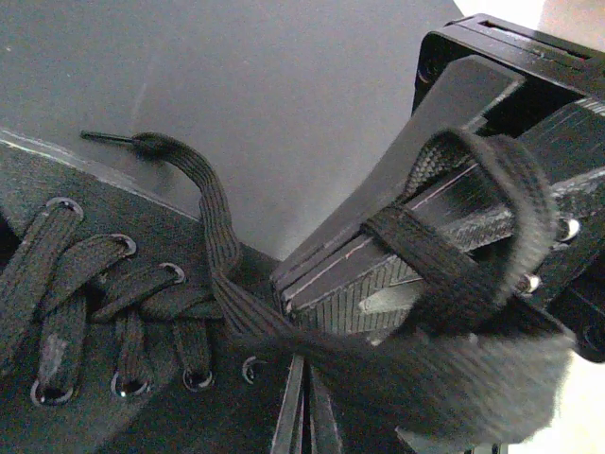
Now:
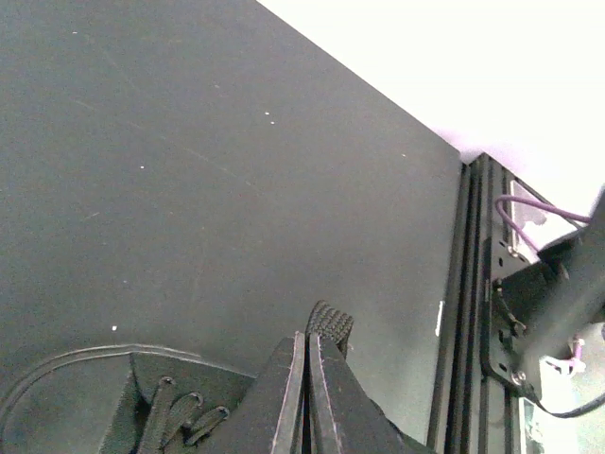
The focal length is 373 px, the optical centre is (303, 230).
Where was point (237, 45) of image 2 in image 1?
out of view
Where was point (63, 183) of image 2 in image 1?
out of view
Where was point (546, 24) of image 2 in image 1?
out of view
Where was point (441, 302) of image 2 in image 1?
hidden
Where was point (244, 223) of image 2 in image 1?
[224, 30]
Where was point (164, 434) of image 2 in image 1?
[44, 295]
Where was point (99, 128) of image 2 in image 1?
out of view
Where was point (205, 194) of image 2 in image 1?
out of view
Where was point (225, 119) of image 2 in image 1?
out of view
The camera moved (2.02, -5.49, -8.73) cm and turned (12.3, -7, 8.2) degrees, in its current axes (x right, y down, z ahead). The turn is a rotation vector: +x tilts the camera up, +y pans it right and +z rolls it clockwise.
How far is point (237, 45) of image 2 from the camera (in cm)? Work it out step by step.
Same point in image 1: out of view, so can't triangulate
Estimated depth: about 46.2 cm
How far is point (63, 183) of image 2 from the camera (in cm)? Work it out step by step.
Same point in image 1: out of view, so can't triangulate
Estimated depth: about 26.3 cm
